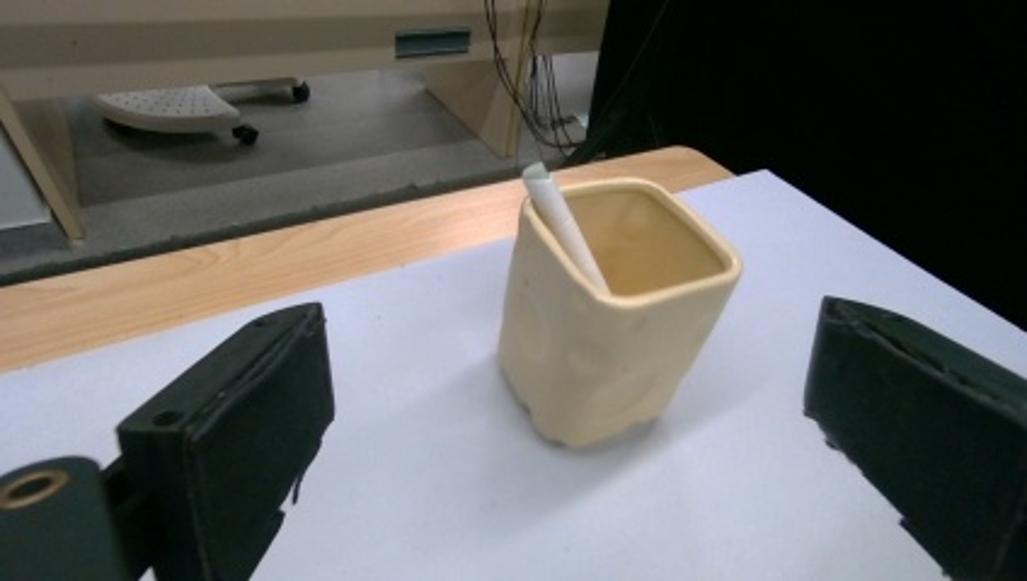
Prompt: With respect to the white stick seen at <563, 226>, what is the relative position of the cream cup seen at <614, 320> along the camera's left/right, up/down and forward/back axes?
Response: 1.6 centimetres to the right / 4.0 centimetres down / 3.3 centimetres back

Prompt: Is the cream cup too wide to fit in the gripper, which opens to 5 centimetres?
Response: Yep

